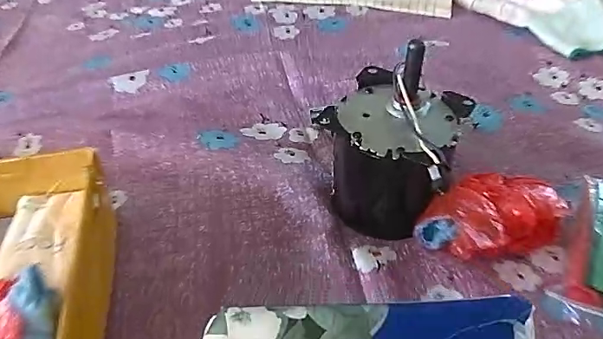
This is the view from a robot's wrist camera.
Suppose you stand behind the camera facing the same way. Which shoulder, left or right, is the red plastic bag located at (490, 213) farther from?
Left.

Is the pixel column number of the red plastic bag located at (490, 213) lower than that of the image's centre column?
No.

